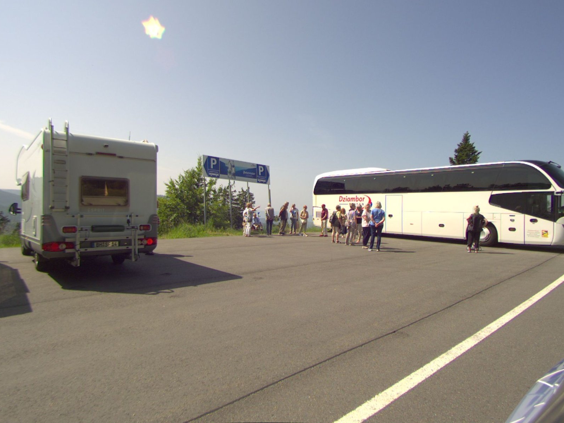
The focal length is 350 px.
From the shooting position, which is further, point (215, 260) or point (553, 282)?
point (215, 260)

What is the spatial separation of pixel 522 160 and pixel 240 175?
46.8 ft

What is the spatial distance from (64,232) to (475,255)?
37.4 feet

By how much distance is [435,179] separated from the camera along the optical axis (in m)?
18.6

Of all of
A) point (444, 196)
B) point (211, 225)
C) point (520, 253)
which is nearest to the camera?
point (520, 253)

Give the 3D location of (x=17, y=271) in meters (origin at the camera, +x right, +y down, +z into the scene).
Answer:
(-5.93, 1.29, 7.61)

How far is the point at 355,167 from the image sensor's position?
20292 millimetres

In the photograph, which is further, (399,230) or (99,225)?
(399,230)

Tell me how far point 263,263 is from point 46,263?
5.33 m

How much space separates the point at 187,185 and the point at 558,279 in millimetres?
19034

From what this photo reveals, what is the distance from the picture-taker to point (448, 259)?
10.5 m

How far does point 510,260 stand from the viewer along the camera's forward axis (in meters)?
10.4

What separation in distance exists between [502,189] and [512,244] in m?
2.42

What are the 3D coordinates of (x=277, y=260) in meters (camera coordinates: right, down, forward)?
(-0.12, 1.32, 9.78)

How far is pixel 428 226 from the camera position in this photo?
16513 millimetres

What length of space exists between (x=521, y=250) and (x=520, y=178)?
4.20 metres

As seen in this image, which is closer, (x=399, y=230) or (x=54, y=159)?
(x=54, y=159)

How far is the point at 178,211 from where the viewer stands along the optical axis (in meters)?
21.3

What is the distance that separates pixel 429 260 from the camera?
10.2m

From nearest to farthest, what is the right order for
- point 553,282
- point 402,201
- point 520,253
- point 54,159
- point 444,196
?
point 54,159 < point 553,282 < point 520,253 < point 444,196 < point 402,201

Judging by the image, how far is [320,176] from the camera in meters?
21.9

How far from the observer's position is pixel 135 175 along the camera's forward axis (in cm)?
751

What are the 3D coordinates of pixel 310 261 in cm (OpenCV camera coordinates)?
(78, 134, 970)
